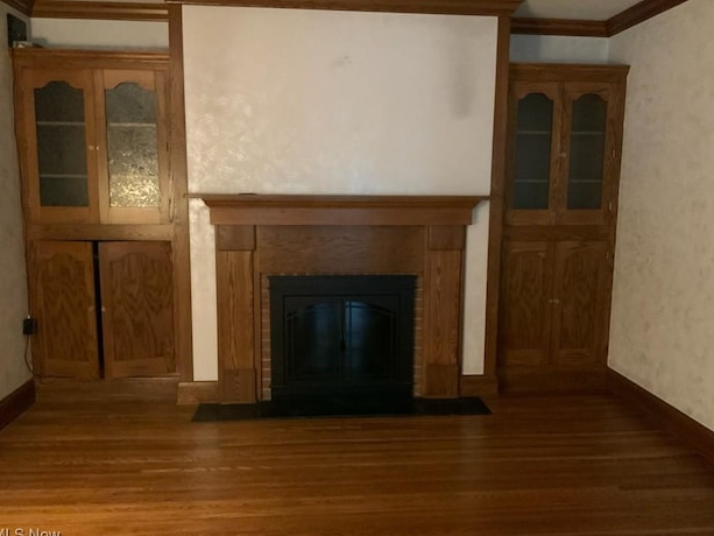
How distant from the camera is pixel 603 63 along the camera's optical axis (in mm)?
3880

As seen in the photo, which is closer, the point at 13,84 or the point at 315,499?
the point at 315,499

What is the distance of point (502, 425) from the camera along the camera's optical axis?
3.32m

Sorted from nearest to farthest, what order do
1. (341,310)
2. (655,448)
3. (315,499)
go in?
1. (315,499)
2. (655,448)
3. (341,310)

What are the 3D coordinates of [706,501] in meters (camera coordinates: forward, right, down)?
(2.54, 1.53, 1.03)

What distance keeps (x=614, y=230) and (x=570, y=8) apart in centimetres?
141

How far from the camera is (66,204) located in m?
3.52

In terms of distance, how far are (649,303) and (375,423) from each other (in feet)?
5.81

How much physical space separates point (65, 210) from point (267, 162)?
4.12 feet

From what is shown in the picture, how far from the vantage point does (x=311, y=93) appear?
3.41 m

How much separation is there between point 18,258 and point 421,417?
2.55 m

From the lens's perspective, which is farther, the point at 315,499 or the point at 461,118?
the point at 461,118

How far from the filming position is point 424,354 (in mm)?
3664

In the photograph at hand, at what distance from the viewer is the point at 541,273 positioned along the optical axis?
3812 millimetres

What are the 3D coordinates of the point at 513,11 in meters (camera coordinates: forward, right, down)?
(3.39, 0.91, -1.49)

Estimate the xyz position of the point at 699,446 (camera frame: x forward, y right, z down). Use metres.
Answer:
(2.99, 1.77, 0.92)

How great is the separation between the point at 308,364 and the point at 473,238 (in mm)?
1296

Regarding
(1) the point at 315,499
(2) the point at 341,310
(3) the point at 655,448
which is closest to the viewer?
(1) the point at 315,499

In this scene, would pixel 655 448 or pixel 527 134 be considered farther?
pixel 527 134

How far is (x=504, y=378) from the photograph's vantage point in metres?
3.87

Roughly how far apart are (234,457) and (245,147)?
1729 millimetres

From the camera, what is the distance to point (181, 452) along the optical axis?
9.74 ft

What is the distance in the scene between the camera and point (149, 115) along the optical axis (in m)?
3.51
